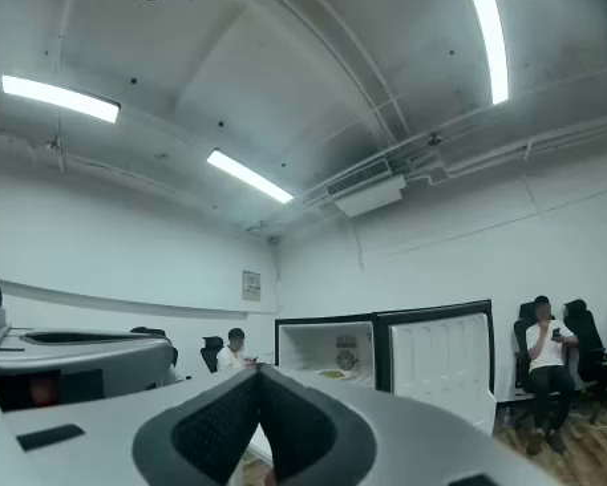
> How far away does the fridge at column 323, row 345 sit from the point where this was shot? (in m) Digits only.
0.80
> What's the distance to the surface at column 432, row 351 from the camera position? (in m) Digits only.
0.45
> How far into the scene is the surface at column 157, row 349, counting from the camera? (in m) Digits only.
0.08
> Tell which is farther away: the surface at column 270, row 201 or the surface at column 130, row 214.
surface at column 270, row 201
